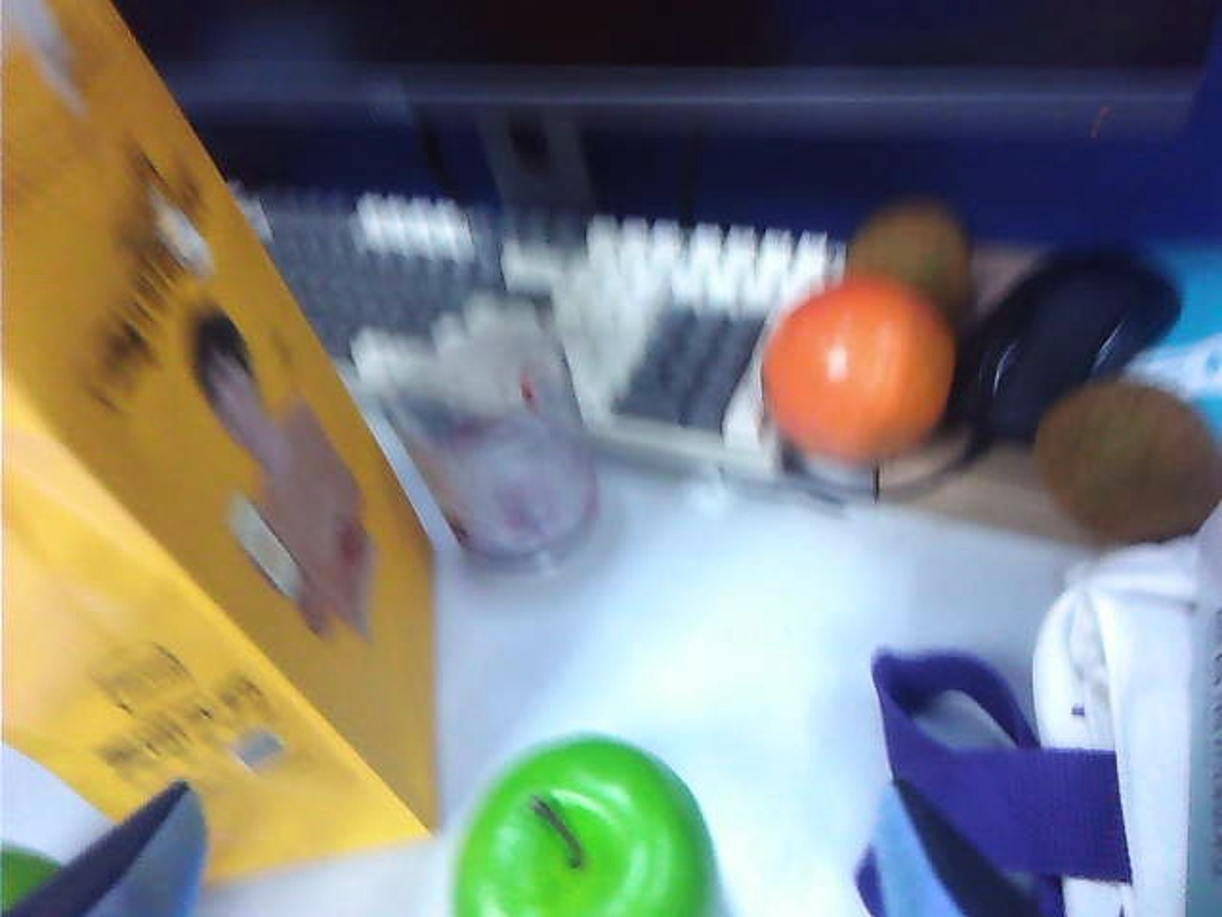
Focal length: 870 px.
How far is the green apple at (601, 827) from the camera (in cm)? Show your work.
Physical size ≈ 6.9 cm
Endpoints: (472, 827), (705, 827)
Size in the image = 705 − 472 = 233 px
Depth = focal length × physical size / size in the image = 870 × 6.9 / 233 = 25.8 cm
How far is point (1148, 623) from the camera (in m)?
0.25
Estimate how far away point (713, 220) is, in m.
0.51
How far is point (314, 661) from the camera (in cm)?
26.8
